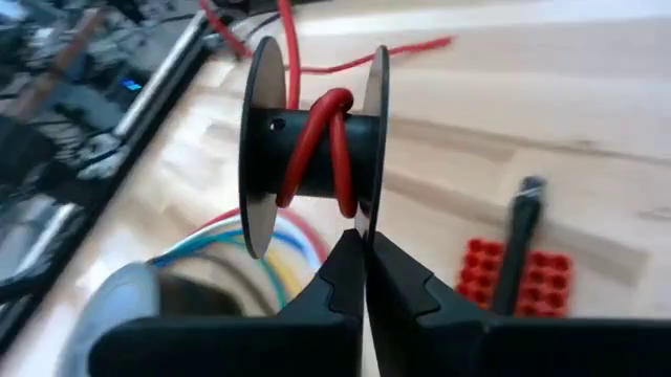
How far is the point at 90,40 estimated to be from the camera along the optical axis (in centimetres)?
158.5

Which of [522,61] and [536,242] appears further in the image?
[522,61]

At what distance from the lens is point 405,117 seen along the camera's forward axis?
256 mm

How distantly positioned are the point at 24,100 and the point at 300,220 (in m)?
1.895

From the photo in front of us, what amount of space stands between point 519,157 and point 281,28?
354 millimetres

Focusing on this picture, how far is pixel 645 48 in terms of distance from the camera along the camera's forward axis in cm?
18.2

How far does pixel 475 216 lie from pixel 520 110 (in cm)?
7.3

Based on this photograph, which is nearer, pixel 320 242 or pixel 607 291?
pixel 607 291

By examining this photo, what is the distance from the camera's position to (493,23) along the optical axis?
24.9cm

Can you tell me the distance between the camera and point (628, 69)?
182 mm

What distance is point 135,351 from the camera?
0.034 m

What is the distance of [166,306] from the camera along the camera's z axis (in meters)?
0.204

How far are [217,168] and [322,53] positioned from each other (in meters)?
0.168

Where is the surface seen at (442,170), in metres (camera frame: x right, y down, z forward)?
(0.070, -0.010, 0.218)

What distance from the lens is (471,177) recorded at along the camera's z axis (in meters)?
0.205

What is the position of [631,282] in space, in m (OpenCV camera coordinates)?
(0.127, 0.041, 0.143)

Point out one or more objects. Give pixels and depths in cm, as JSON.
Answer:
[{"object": "small black spool", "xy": [281, 157], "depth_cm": 10.5}]

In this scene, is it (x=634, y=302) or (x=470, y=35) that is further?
(x=470, y=35)
